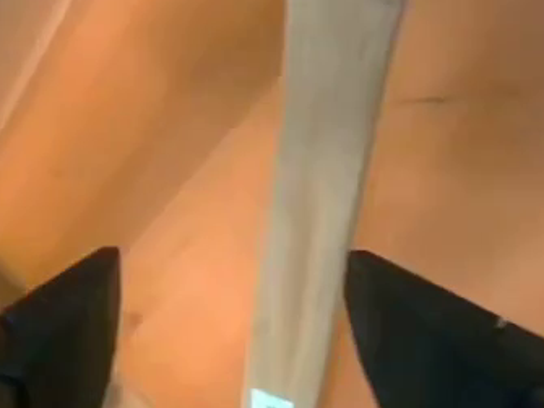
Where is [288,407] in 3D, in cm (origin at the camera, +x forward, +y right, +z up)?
(14.9, 0.4, -5.6)

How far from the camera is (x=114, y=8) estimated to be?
145 mm

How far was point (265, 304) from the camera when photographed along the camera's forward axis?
0.465 feet

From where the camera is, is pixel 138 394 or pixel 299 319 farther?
pixel 138 394

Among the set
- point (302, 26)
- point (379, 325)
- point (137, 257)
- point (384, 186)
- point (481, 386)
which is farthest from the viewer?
point (137, 257)

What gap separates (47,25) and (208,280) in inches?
3.63

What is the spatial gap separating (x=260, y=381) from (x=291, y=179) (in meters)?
0.059

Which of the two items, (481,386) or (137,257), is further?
(137,257)

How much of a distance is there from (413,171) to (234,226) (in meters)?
0.051

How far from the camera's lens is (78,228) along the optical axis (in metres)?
0.170

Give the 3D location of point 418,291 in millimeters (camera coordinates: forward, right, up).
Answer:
(89, 23, -14)

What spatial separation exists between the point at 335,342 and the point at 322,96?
0.066 m

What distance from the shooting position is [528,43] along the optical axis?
127 mm

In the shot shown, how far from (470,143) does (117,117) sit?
0.096 metres

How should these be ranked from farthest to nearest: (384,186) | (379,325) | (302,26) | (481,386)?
(384,186), (302,26), (379,325), (481,386)

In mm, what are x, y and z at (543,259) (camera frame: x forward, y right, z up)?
(140, 65, -13)

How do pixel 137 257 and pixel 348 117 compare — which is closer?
pixel 348 117

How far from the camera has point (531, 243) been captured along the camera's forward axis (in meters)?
0.140

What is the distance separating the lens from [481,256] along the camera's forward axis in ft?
0.470

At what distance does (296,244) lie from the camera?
0.441ft

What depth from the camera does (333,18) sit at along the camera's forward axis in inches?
4.70

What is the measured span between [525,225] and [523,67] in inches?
1.48

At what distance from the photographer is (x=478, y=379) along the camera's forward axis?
0.070 meters
